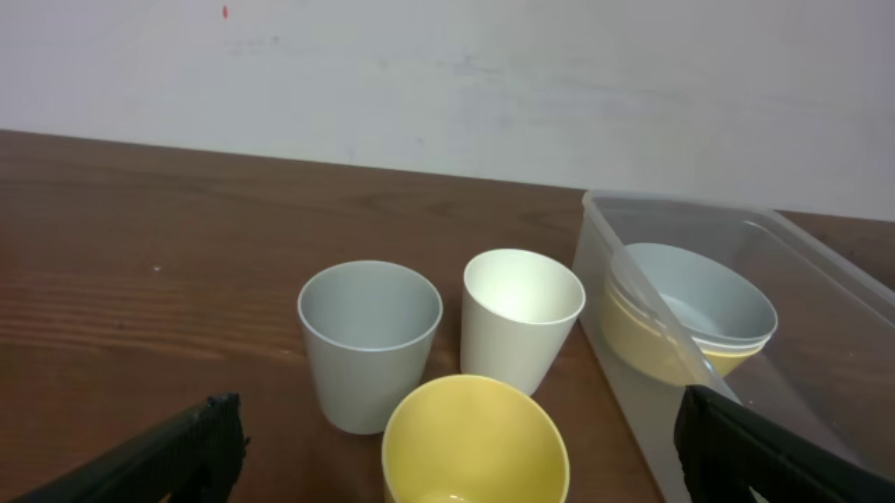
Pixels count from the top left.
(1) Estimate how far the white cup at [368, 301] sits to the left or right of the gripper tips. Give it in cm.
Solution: That's 5.2 centimeters left.
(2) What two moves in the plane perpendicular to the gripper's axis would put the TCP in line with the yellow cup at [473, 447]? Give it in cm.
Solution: You'd move 1.2 centimeters right and 11.5 centimeters down.
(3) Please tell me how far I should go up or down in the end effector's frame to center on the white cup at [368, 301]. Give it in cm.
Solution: Move the gripper 8.2 centimeters down.
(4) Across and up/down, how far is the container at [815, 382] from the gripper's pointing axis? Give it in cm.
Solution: The gripper should go 27.9 centimeters right and 16.8 centimeters down.
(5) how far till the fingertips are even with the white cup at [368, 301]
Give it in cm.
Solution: The white cup at [368, 301]: 17.4 centimeters.
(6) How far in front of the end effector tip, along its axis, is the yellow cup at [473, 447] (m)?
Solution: Still 0.089 meters.
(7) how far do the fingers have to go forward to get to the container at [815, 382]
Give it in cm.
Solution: It's 19.5 centimeters.
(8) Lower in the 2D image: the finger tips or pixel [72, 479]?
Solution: Pixel [72, 479] is lower in the 2D image.
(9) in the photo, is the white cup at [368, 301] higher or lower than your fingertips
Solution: In the photo, the white cup at [368, 301] appears higher than the fingertips.
